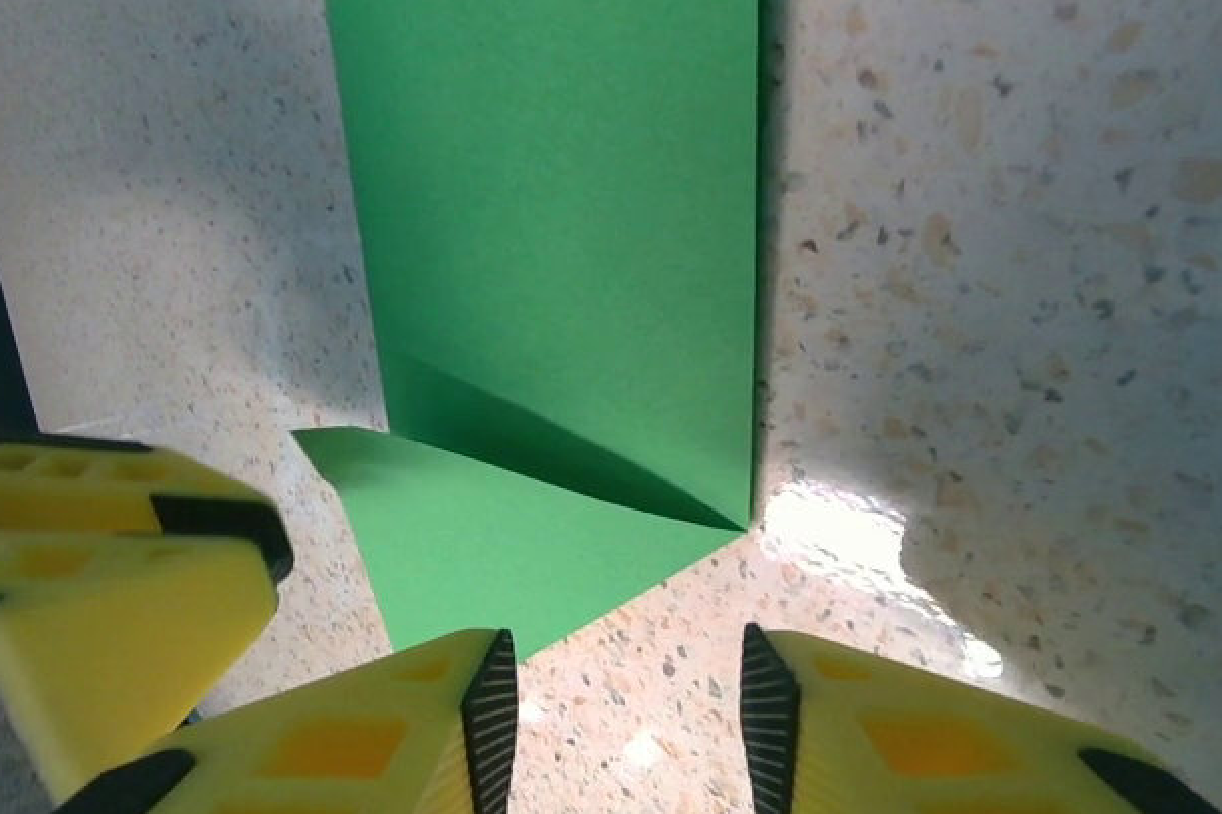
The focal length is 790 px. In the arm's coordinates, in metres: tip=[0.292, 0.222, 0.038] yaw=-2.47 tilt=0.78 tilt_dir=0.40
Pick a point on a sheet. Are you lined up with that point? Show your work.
Sheet: at (557, 187)
Going straight down, the gripper lands at: (777, 570)
Offset right in the image ≈ -0.042 m
Offset up in the image ≈ 0.054 m
Image right, in the arm's axes = (cos(yaw), sin(yaw)) = (cos(-2.47), sin(-2.47)) = (-0.783, -0.622)
Image up, in the arm's axes = (-sin(yaw), cos(yaw)) = (0.622, -0.783)
Move = offset right * image right + offset up * image up = -0.042 * (-0.783, -0.622) + 0.054 * (0.622, -0.783) = (0.066, -0.016) m
Target = tip + move = (0.292, 0.222) + (0.066, -0.016) = (0.358, 0.206) m
Length of the move = sqrt(0.066^2 + (-0.016)^2) = 0.068 m
Lined up (within 0.02 m)? 0.068 >= 0.02, so no
